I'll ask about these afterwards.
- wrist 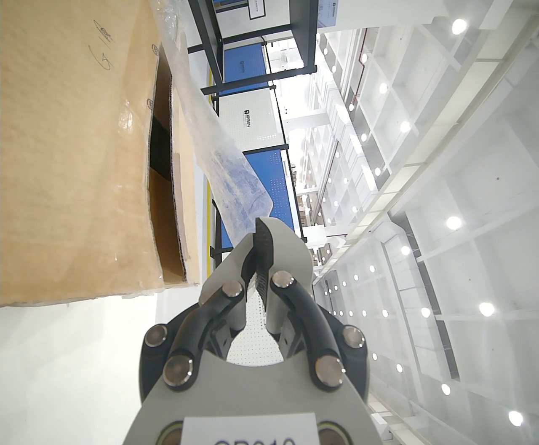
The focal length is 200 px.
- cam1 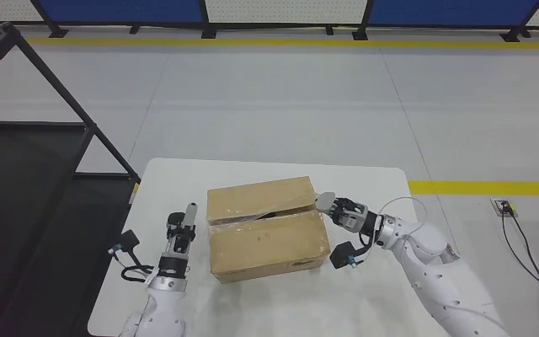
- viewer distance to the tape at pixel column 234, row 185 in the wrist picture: 14.4 cm
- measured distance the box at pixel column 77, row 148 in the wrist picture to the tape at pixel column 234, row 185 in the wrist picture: 9.0 cm
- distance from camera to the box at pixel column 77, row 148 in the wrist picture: 10.4 cm
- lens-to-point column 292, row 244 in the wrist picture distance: 10.3 cm
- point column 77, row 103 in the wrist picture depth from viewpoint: 10.7 cm
